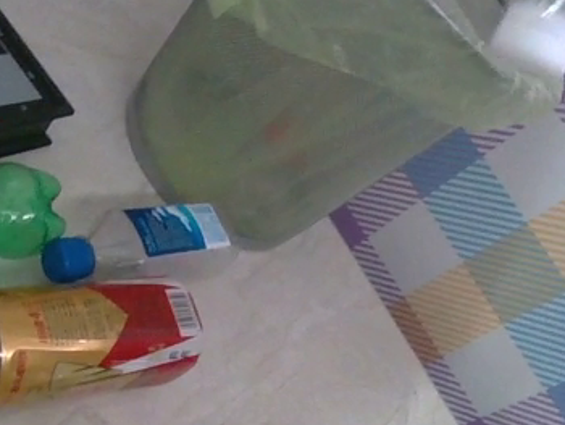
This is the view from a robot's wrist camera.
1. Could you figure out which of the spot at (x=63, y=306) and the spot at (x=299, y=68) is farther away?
the spot at (x=299, y=68)
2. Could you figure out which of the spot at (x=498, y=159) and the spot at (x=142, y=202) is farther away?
the spot at (x=498, y=159)
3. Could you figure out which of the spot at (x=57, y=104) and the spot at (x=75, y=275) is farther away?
the spot at (x=57, y=104)
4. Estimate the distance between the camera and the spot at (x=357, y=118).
~19 in
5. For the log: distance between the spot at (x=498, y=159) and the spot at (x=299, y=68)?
~13 in
